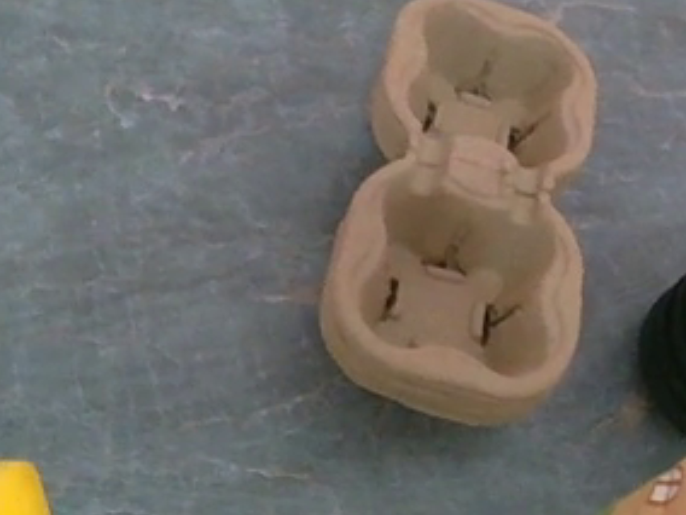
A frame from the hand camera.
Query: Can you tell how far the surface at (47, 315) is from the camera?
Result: 425 mm.
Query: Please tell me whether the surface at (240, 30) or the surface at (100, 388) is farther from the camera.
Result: That's the surface at (240, 30).
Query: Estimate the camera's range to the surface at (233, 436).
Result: About 417 mm.
